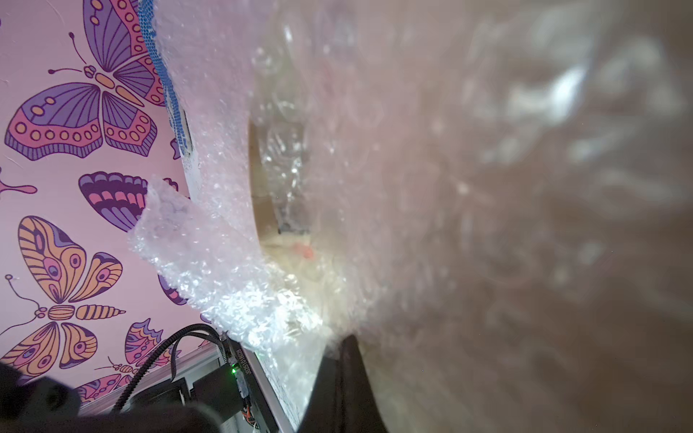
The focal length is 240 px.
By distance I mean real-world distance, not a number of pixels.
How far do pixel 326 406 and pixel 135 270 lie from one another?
0.621m

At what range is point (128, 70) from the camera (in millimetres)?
409

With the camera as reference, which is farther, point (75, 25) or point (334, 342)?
point (75, 25)

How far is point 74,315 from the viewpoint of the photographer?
47.0 cm

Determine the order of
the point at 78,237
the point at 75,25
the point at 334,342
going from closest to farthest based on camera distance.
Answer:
the point at 334,342
the point at 75,25
the point at 78,237

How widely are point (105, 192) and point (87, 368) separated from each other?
1.202ft

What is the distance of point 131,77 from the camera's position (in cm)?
41.4

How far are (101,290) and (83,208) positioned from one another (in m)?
0.163

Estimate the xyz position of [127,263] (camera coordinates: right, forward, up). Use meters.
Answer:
(-0.436, 0.497, -0.097)

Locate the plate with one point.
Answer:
(293,258)

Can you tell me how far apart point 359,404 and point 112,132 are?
22.26 inches

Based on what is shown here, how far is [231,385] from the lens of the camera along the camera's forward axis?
344 millimetres

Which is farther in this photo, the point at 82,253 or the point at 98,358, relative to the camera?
the point at 98,358

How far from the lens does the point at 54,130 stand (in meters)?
0.378

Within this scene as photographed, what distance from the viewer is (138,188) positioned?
1.535 ft

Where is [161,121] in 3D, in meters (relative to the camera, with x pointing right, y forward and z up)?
(-0.339, 0.459, 0.160)

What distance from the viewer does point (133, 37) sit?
40.0cm

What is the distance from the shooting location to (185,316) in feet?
2.012
